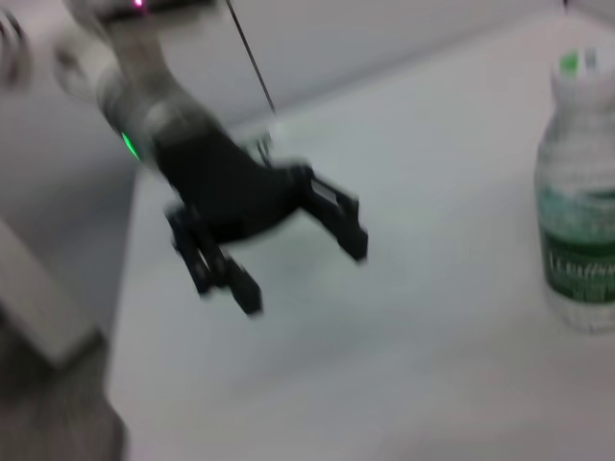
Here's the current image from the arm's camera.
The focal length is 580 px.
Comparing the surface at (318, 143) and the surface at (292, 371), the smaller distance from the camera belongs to the surface at (292, 371).
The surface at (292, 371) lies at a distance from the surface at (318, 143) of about 28.5 cm.
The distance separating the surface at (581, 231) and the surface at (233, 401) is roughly 23.5 cm.
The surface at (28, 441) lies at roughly 116.4 cm from the camera.
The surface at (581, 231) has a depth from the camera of 31.4 cm.
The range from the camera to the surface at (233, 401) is 38.0 cm.
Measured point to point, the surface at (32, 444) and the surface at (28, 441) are 1.6 cm apart.
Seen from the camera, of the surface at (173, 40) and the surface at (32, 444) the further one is the surface at (32, 444).
